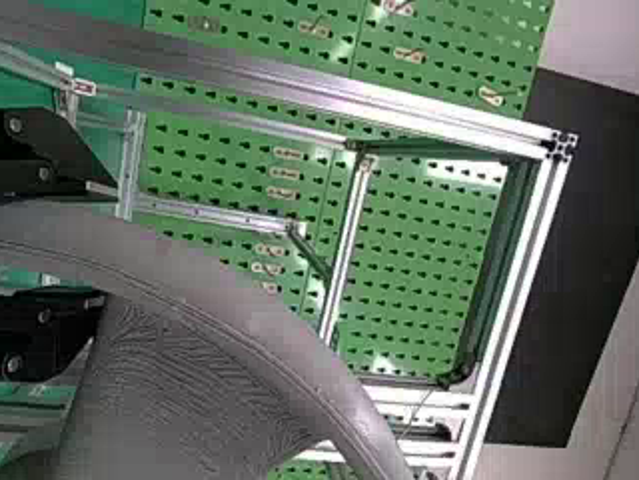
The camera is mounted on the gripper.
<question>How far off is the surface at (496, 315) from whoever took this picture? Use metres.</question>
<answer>Somewhere near 0.310 m.</answer>
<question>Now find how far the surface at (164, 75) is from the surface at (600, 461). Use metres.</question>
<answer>About 2.115 m, straight-line.</answer>
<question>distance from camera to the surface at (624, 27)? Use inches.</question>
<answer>It's about 53.1 in away.</answer>
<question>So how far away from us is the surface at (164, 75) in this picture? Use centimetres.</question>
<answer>About 22.9 cm.</answer>
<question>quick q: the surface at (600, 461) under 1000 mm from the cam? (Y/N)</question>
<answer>N</answer>
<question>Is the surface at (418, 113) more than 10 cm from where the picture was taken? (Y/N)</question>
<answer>Y</answer>
